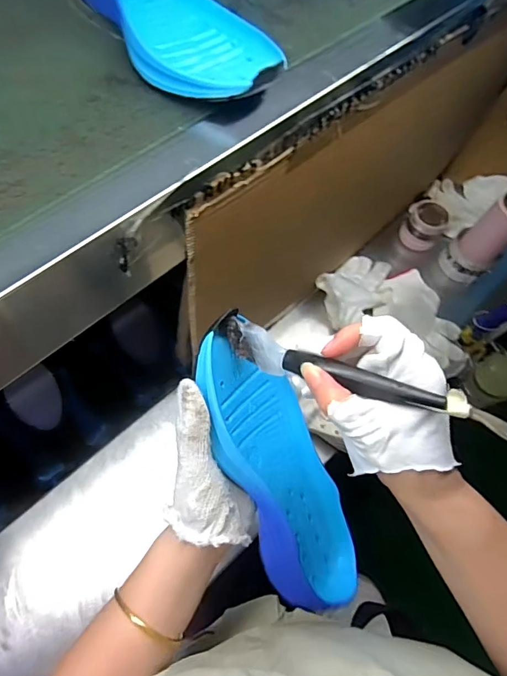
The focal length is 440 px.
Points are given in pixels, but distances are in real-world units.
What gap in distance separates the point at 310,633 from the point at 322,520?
0.088 metres

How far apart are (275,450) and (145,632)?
162 mm

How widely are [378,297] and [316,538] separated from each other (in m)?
0.489

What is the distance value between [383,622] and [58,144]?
514mm

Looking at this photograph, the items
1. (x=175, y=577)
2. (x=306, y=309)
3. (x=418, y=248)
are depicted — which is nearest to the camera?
(x=175, y=577)

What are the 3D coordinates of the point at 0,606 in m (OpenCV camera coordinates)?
(-0.323, 0.341, 0.511)

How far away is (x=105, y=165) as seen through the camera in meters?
0.312

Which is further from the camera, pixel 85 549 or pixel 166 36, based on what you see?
pixel 85 549

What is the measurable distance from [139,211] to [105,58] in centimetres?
16.9

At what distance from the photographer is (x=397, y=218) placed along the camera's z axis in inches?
34.51

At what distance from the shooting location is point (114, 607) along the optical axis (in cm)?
30.5

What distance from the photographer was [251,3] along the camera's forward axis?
42.8 centimetres

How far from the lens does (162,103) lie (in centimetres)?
34.8

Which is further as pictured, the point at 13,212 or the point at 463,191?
the point at 463,191

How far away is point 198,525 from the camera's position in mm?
308

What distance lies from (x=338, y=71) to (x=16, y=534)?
0.644m

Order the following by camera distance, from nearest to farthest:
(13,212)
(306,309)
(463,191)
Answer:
(13,212) → (306,309) → (463,191)

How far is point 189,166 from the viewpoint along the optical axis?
12.48 inches

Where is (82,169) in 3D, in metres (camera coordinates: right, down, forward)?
(-0.126, -0.122, 0.308)

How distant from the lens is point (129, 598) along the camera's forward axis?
12.02 inches

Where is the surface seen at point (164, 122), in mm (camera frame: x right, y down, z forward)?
(-72, -168, 341)

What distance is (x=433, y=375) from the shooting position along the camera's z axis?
0.921 feet
